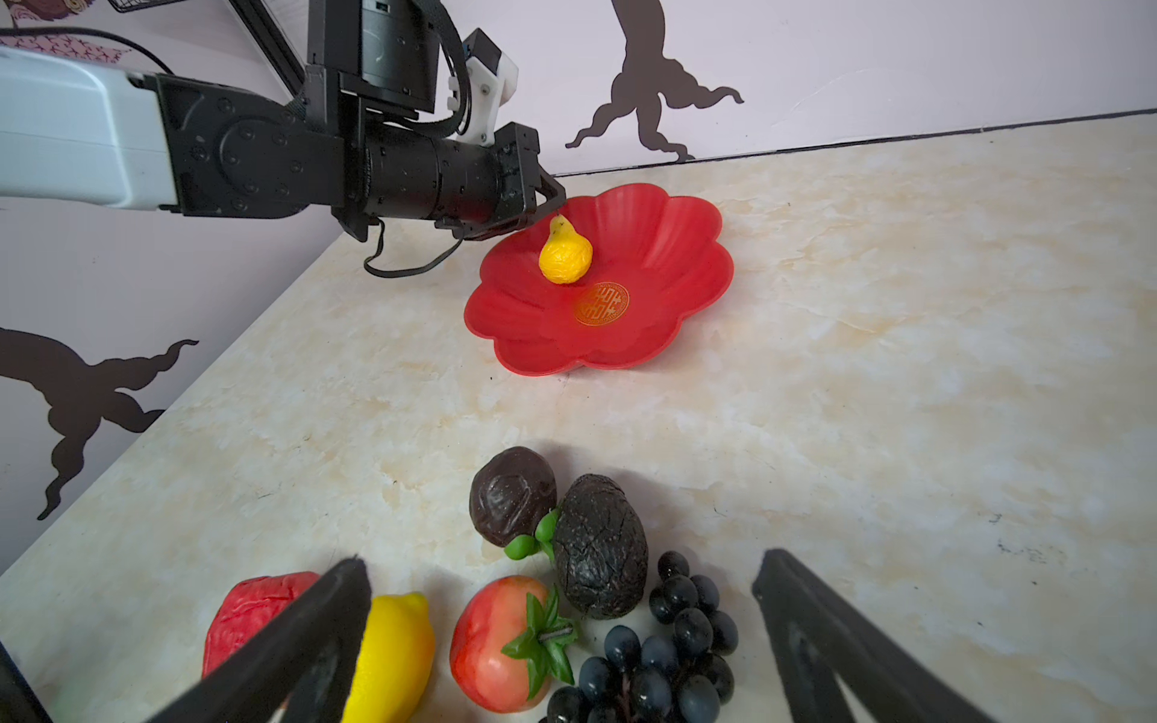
(1) If y increases upward from the bottom of the image, is the y of the strawberry at (501,644) minus the y of the yellow pear at (565,255) negative or positive?
A: negative
B: positive
Solution: A: negative
(2) Towing the strawberry at (501,644) and the yellow pear at (565,255) away from the lens together, is the yellow pear at (565,255) the trailing one?
A: yes
B: no
Solution: B: no
(3) If the image were displayed upside down on a monitor, which of the yellow pear at (565,255) or the strawberry at (501,644) would a viewer see further up the screen?
A: the strawberry
B: the yellow pear
Solution: A: the strawberry
(4) Considering only the strawberry at (501,644) and the yellow pear at (565,255), is the strawberry at (501,644) in the background or the foreground?
A: the background
B: the foreground
Solution: B: the foreground
